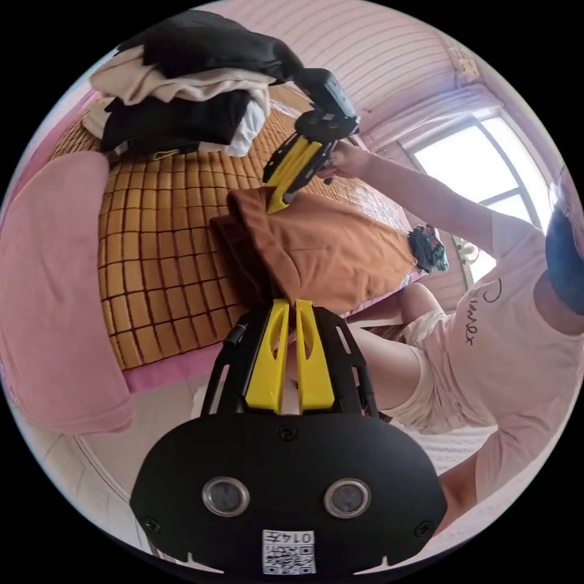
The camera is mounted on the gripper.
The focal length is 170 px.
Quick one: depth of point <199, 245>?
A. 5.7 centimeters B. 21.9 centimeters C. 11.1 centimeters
B. 21.9 centimeters

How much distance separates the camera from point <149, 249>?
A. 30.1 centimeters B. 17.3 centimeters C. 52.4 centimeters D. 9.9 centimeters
B. 17.3 centimeters

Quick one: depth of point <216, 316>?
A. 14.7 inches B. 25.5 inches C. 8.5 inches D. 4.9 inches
C. 8.5 inches

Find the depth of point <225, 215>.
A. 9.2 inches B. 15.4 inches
A. 9.2 inches

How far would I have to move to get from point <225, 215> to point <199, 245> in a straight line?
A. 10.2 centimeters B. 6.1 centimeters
B. 6.1 centimeters

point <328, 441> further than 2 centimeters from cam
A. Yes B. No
A. Yes

